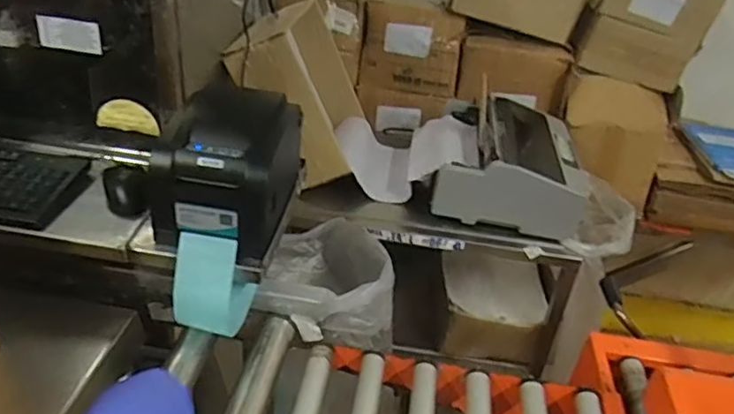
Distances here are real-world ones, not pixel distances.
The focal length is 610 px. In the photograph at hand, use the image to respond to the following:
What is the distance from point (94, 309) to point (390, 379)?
0.438 meters

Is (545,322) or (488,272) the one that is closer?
(545,322)

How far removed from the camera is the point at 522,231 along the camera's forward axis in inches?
42.97

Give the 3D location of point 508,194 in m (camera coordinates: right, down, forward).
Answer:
(0.249, -0.022, 1.073)

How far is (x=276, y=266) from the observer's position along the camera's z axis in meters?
1.062

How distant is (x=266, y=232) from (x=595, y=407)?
0.473 metres

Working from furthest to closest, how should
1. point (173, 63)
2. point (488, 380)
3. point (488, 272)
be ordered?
point (488, 272) > point (173, 63) > point (488, 380)

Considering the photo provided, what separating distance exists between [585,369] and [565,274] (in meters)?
0.262

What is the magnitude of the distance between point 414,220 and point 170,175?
53.7 cm

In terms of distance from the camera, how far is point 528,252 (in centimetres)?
107.7

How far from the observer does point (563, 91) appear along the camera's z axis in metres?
1.407

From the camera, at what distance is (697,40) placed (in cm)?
124.6

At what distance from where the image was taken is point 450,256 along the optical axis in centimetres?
127.6

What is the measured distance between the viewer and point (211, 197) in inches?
29.28

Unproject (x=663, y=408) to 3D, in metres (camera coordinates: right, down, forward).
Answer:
(0.346, 0.235, 0.711)

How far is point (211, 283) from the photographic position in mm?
772

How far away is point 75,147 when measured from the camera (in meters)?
0.928

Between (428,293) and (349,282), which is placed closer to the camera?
(349,282)

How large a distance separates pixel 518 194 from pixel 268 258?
485mm

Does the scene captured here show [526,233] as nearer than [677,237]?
Yes

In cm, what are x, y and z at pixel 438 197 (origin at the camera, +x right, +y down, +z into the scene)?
(13.1, -1.8, 111.1)

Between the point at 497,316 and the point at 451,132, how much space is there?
1.230 ft

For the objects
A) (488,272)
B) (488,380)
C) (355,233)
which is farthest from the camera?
(488,272)
